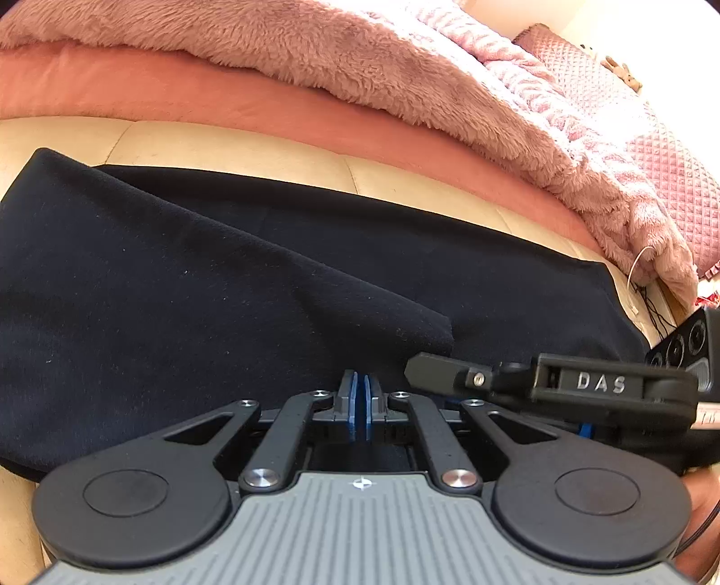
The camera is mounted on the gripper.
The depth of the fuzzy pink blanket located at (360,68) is 11 inches.
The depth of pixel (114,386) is 4 inches.
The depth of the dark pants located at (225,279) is 6 inches.
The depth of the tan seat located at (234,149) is 9 inches.
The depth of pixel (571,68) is 52 inches.
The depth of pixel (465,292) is 10 inches.
